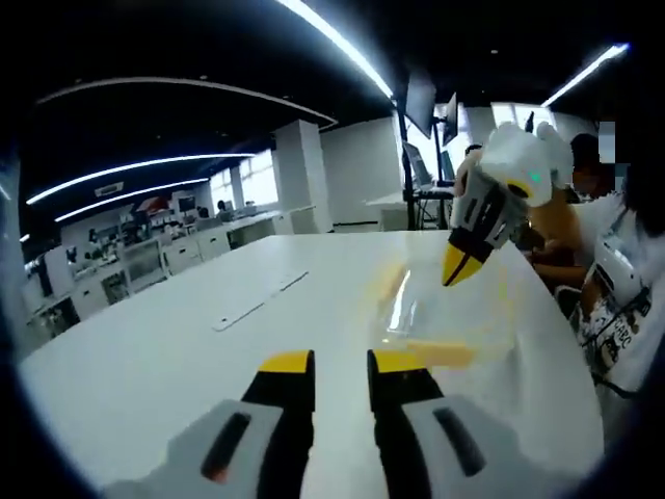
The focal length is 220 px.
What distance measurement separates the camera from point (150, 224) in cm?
431.4

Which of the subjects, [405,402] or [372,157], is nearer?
[405,402]

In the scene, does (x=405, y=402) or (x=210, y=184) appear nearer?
(x=405, y=402)

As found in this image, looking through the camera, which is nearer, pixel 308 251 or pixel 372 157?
pixel 308 251

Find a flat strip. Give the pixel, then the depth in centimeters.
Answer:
[261,299], 45.4 centimeters

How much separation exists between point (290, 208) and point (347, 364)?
475.2 centimetres

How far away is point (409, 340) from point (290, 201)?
4725 mm

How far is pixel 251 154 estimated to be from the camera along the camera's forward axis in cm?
525.7

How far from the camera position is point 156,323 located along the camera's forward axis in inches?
14.29

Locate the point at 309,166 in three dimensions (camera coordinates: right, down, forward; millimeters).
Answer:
(-611, -1719, 4345)

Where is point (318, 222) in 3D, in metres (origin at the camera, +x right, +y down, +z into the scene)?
(-0.419, -0.550, 4.600)

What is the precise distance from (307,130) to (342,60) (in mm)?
2158

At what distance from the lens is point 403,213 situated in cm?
229.7

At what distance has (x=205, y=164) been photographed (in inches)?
199.24

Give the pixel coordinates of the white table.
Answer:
(156, 355)

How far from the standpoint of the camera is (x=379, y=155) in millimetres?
4816

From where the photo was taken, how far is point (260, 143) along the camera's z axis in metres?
4.851

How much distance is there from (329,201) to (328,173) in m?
0.749

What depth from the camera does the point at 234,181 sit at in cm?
584.9
